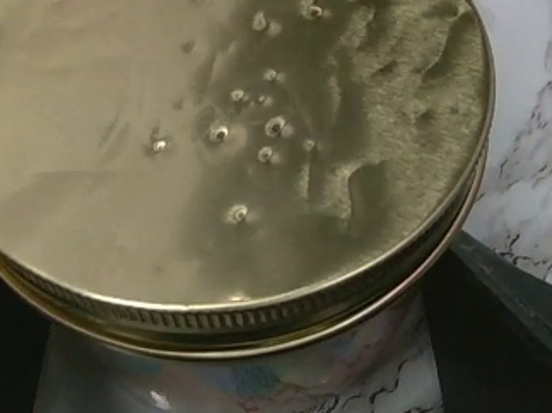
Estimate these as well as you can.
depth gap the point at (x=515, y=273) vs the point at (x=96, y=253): 2.4 centimetres.
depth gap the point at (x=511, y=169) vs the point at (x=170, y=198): 7.8 centimetres.
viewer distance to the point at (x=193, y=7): 10.0 centimetres.
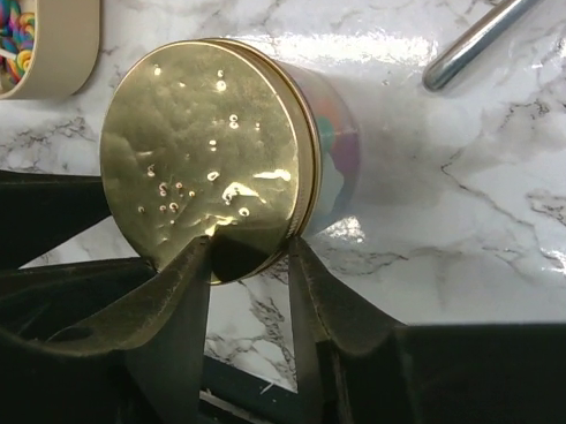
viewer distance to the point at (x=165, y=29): 22.4 centimetres.
